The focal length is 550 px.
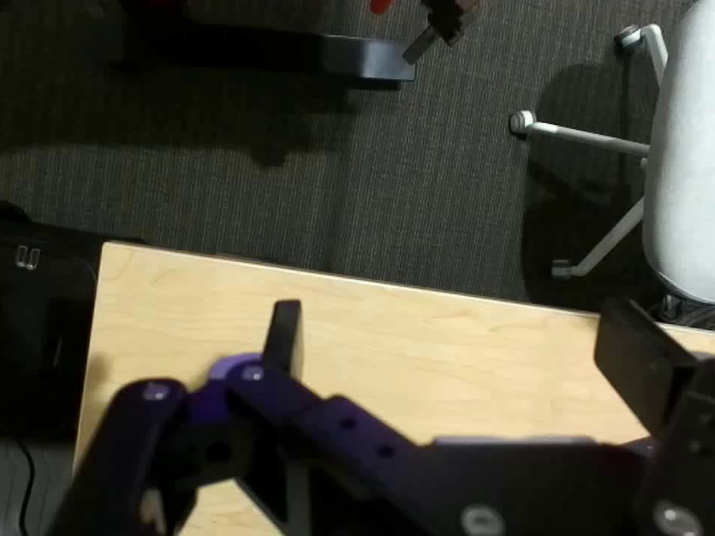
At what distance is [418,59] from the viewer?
1.156 m

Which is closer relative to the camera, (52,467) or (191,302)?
(191,302)

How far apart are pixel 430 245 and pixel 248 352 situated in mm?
890

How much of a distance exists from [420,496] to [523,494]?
0.067ft

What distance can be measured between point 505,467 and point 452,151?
1.261 meters

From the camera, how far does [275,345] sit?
13.0 cm

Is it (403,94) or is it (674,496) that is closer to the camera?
(674,496)

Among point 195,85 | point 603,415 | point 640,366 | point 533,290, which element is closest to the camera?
point 640,366

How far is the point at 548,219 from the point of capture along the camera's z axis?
136.8 centimetres

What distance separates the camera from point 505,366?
527 mm

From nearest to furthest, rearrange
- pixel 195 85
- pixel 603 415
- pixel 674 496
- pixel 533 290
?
1. pixel 674 496
2. pixel 603 415
3. pixel 195 85
4. pixel 533 290

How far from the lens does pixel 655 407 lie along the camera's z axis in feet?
0.431

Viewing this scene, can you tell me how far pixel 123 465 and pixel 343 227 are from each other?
1183 mm

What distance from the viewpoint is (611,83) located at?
1.352m

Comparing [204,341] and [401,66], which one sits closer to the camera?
[204,341]

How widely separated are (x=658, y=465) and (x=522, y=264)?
1.339 meters

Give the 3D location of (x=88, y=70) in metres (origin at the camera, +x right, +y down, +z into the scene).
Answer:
(-0.553, -0.407, 1.118)

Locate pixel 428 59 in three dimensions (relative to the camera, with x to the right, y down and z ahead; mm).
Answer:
(163, -478, 1258)

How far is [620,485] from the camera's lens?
0.283 feet

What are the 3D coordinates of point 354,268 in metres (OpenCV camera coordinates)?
(-0.008, 0.001, 1.279)

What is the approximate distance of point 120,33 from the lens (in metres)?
1.075

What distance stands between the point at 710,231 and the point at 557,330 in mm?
525

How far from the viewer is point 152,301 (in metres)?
0.451
